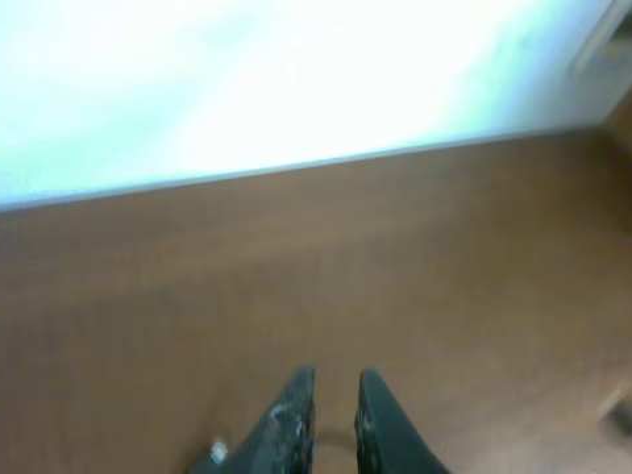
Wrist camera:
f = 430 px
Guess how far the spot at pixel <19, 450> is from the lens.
36.0 cm
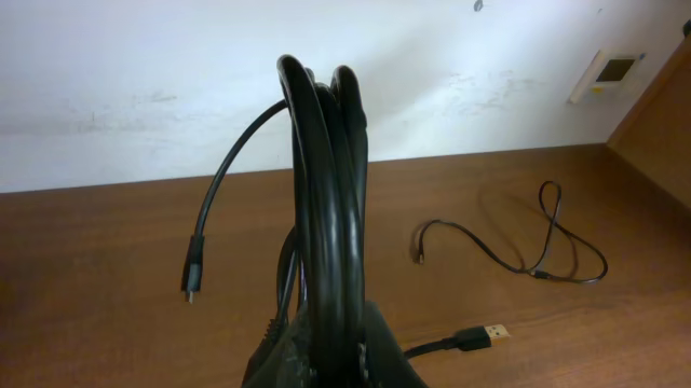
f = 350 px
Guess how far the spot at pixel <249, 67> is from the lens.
56.4 cm
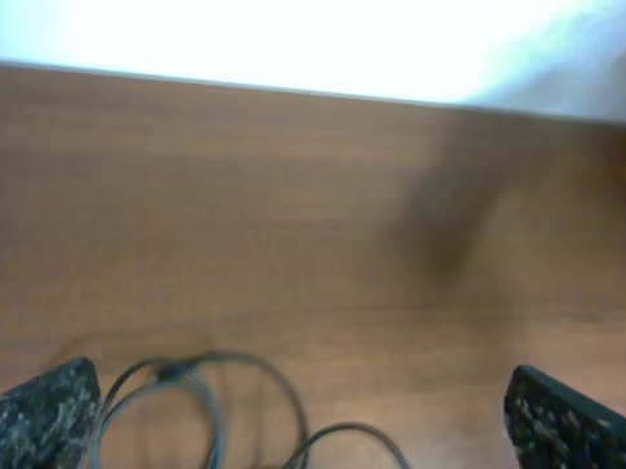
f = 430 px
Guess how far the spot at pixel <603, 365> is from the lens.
55.5 cm
